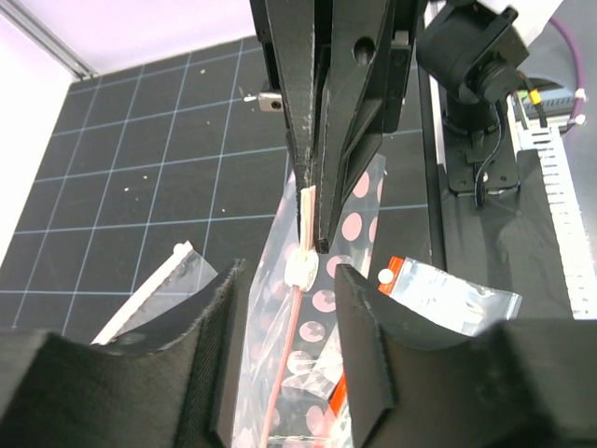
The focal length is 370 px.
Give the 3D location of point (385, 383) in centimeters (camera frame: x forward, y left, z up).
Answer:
(6.5, -1.5, -2.8)

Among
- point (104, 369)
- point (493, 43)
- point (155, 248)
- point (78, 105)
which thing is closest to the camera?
point (104, 369)

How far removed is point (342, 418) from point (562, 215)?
298 mm

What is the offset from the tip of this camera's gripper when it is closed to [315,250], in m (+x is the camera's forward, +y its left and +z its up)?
(0.008, -0.010, 0.008)

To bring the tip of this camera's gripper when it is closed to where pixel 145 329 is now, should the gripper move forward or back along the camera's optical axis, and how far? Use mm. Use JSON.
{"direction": "back", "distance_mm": 67}

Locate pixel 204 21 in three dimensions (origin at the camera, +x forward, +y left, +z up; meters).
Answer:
(0.681, 0.178, 0.383)

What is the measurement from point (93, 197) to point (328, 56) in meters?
0.579

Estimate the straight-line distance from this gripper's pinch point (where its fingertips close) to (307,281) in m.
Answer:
0.009

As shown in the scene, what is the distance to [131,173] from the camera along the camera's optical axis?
0.601 metres

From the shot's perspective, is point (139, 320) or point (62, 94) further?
point (62, 94)

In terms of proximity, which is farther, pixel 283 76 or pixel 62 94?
pixel 62 94

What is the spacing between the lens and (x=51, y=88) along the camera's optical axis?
0.754 meters

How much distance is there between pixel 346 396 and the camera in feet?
1.170

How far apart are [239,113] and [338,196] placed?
0.459 m

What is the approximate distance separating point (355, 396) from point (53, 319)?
0.587 meters

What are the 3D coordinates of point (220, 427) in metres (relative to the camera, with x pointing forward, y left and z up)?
(0.092, 0.020, -0.051)

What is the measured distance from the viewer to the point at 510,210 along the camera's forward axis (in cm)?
38.0

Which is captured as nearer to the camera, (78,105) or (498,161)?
(498,161)

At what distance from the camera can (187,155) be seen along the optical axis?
57.3cm

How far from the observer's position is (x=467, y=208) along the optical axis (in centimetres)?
39.7

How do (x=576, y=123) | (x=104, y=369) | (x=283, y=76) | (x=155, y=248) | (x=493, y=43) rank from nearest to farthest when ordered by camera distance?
(x=104, y=369)
(x=283, y=76)
(x=493, y=43)
(x=576, y=123)
(x=155, y=248)

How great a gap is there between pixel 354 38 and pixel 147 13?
0.697 meters

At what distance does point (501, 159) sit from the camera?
39.6 cm

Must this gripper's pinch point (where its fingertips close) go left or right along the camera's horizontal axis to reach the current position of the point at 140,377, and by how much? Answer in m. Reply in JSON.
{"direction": "left", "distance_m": 0.018}

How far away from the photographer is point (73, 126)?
0.709 m

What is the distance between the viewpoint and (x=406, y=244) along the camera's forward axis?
407 mm

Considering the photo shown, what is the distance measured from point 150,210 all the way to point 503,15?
49.2 centimetres
